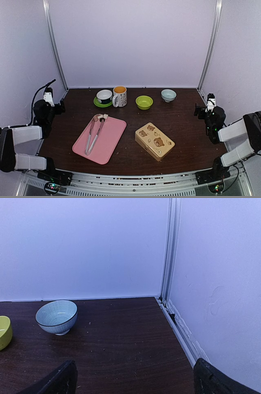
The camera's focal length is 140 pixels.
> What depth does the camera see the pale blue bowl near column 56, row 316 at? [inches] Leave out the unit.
13.3
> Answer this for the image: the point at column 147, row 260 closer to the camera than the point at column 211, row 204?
No.
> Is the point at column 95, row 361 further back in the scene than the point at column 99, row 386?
Yes.
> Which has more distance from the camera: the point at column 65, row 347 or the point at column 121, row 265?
point at column 121, row 265
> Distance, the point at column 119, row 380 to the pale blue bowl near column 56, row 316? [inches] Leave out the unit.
9.4
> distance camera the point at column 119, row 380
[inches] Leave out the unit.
8.7
